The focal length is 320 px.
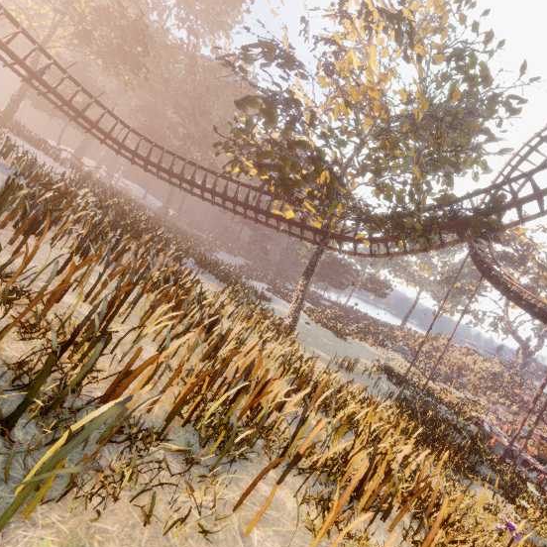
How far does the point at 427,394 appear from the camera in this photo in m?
24.0

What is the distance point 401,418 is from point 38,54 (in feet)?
149

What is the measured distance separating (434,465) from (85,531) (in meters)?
13.3

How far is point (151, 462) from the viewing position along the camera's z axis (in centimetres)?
336

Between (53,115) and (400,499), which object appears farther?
(53,115)

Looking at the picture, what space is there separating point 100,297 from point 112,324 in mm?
1161

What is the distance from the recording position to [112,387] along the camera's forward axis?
12.4 ft

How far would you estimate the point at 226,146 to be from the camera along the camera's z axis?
19.2 meters

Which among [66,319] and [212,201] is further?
[212,201]

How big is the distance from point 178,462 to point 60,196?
10145 millimetres

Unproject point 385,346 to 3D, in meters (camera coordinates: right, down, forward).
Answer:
(14.21, 9.22, 38.76)

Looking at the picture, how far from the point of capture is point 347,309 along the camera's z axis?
67379mm

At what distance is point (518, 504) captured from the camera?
428 inches

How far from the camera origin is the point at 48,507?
96.4 inches

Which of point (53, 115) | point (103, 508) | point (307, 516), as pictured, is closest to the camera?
point (103, 508)

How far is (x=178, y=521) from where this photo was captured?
3041 millimetres

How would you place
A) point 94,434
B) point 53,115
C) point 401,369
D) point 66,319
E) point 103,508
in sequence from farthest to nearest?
point 53,115, point 401,369, point 66,319, point 94,434, point 103,508

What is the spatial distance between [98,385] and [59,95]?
22.3 meters

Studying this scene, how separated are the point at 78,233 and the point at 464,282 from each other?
8061 centimetres

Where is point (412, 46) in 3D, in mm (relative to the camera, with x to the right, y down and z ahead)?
(5816, -9389, 13174)

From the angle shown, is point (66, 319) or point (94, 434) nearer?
point (94, 434)

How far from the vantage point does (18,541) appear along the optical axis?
2.14m

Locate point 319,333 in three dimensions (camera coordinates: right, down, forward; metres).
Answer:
(4.36, 5.62, 28.98)
